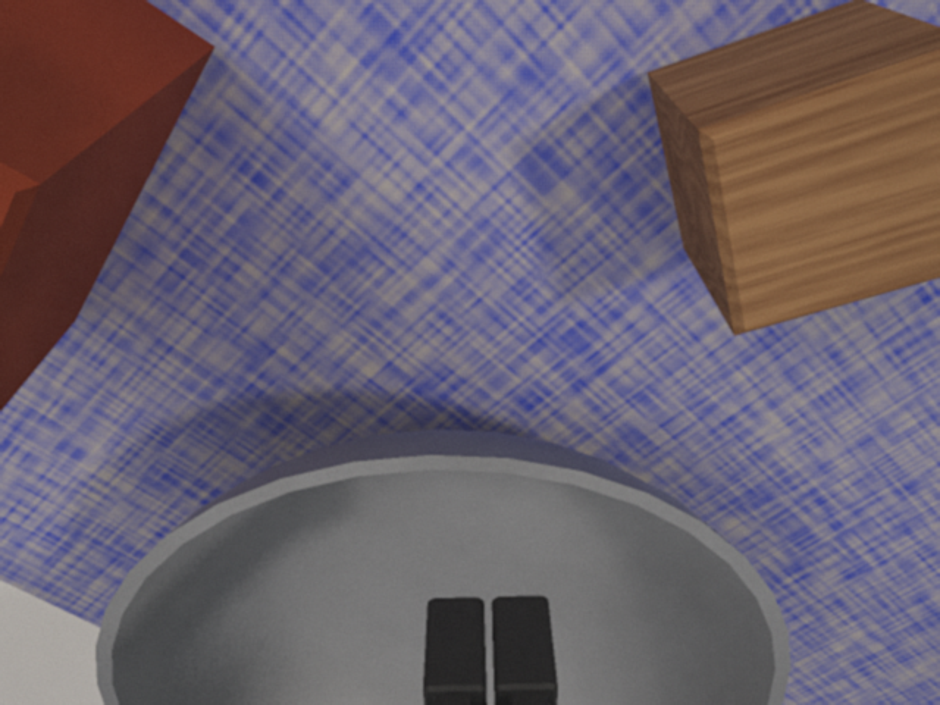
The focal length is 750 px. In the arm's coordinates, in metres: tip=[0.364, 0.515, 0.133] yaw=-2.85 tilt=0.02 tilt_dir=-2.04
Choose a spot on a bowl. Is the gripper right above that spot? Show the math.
Bowl: at (416, 538)
Going straight down, the gripper lands at: (480, 445)
Gap right in the picture ≈ -0.015 m
Gap up in the picture ≈ -0.037 m
Picture right, in the arm's axes = (cos(yaw), sin(yaw)) = (cos(-2.85), sin(-2.85)) = (-0.958, -0.287)
Picture up, in the arm's axes = (-sin(yaw), cos(yaw)) = (0.287, -0.958)
Move = gap right × picture right + gap up × picture up = -0.015 × (-0.958, -0.287) + (-0.037) × (0.287, -0.958) = (0.004, 0.040) m
Target = tip + move = (0.364, 0.515) + (0.004, 0.040) = (0.368, 0.555) m
Length of the move = √(0.004² + 0.040²) = 0.040 m
Lined up (within 0.02 m)? 0.040 ≥ 0.02, so no
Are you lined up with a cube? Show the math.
Cube: at (807, 162)
Going straight down, the gripper lands at: (480, 445)
Gap right in the picture ≈ 0.043 m
Gap up in the picture ≈ 0.062 m
Picture right, in the arm's axes = (cos(yaw), sin(yaw)) = (cos(-2.85), sin(-2.85)) = (-0.958, -0.287)
Picture up, in the arm's axes = (-sin(yaw), cos(yaw)) = (0.287, -0.958)
Move = gap right × picture right + gap up × picture up = 0.043 × (-0.958, -0.287) + 0.062 × (0.287, -0.958) = (-0.023, -0.072) m
Target = tip + move = (0.364, 0.515) + (-0.023, -0.072) = (0.341, 0.443) m
Length of the move = √((-0.023)² + (-0.072)²) = 0.076 m
Lined up (within 0.02 m)? 0.076 ≥ 0.02, so no
